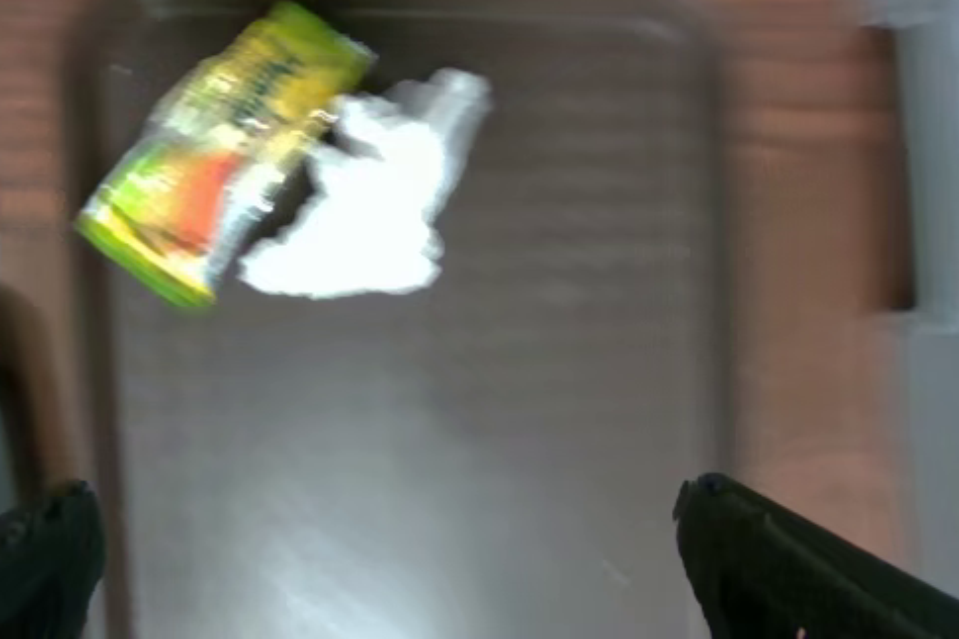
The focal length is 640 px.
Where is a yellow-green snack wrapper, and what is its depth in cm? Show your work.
Location: (180, 200)
Opposite edges: (136, 273), (308, 12)
Size in the image = sqrt((308 - 136)**2 + (273 - 12)**2) = 313 px
Actual size ~ 12.6 cm
Depth = focal length * actual size / size in the image = 640 * 12.6 / 313 = 25.8 cm
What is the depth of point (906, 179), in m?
0.328
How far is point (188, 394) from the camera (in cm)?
26.8
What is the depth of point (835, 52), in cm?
32.1
